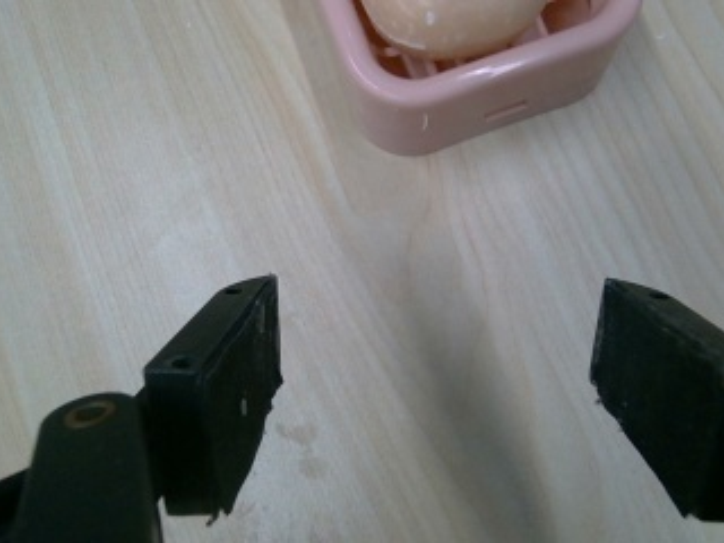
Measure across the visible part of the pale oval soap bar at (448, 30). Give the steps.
Real size ≈ 3.9 cm
Endpoints: (378, 30), (523, 30)
Size in the image = 523 - 378 = 145 px
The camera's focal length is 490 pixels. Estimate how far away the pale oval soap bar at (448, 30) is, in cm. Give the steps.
Depth = focal length × real size / size in the image = 490 × 3.9 / 145 = 13.2 cm
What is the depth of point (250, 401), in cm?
8.0
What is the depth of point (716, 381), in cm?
6.2
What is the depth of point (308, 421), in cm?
15.3
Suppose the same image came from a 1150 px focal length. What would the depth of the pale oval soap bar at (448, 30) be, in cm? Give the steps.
Depth = focal length × real size / size in the image = 1150 × 3.9 / 145 = 30.9 cm
